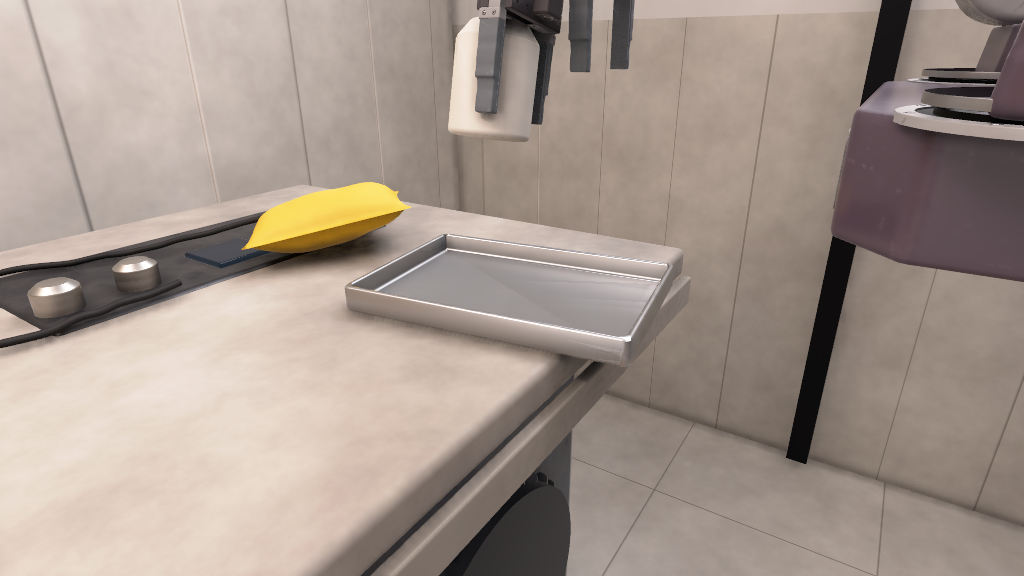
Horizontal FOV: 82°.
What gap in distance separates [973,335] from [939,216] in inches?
64.53

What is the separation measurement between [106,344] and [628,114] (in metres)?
1.617

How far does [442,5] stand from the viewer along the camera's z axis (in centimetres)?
209.6

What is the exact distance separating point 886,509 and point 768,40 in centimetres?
140.3

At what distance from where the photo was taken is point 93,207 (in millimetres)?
1298

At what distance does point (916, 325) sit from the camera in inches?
64.99

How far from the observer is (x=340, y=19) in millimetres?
1744

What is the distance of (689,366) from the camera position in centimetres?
207.9

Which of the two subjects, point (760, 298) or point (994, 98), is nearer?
point (994, 98)

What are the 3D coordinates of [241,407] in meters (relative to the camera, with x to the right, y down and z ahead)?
(-0.261, 0.115, 0.564)

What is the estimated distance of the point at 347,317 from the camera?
0.752 m

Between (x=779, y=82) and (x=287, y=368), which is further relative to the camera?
(x=779, y=82)

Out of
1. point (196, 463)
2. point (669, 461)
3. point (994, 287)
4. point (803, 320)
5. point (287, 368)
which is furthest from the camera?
point (669, 461)

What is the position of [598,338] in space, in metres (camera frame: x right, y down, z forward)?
(0.093, 0.054, 0.627)

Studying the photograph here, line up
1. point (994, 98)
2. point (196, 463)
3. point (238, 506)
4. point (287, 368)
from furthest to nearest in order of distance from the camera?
1. point (287, 368)
2. point (196, 463)
3. point (238, 506)
4. point (994, 98)

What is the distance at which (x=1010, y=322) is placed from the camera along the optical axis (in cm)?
153.0

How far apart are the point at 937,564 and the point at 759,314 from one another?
79.8 centimetres

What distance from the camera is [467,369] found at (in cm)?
62.9

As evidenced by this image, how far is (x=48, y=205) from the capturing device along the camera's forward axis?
1227 millimetres

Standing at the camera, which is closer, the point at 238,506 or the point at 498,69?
the point at 238,506

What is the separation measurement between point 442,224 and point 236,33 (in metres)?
0.842

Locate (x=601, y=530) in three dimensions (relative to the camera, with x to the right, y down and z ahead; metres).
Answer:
(0.254, 0.689, 1.663)

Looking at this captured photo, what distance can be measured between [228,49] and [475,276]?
1079 mm
